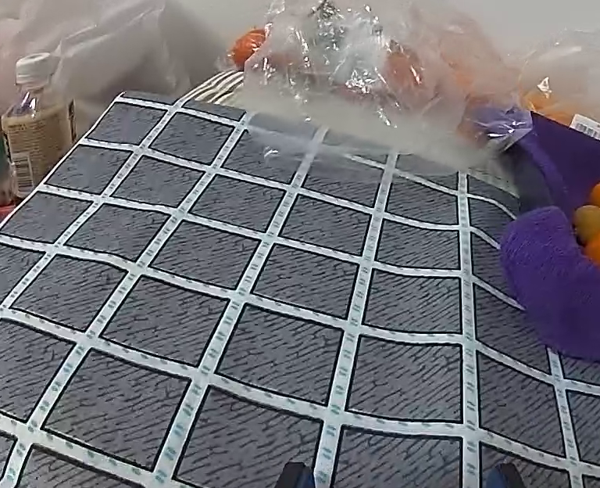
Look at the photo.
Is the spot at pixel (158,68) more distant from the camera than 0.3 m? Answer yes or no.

Yes

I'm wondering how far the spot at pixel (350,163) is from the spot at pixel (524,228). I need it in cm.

About 10.1 cm

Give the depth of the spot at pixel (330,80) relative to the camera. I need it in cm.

About 29.4 cm

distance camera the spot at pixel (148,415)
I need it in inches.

About 5.0 in

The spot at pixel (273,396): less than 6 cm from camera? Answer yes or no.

No

